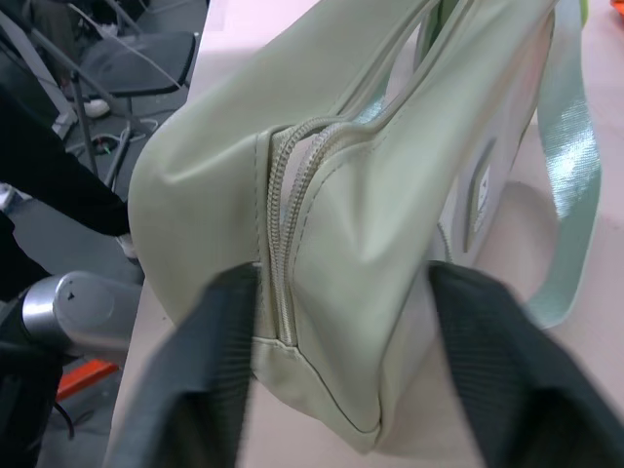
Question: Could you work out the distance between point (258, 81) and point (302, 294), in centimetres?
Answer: 6.7 cm.

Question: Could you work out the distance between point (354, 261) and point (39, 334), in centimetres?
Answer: 37.6 cm.

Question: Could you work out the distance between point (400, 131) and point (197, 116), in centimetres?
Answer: 5.8 cm.

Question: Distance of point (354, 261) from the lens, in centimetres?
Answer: 9.3 cm.

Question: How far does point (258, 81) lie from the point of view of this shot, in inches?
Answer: 4.6 in.

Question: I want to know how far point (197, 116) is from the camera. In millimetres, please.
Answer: 105 mm.

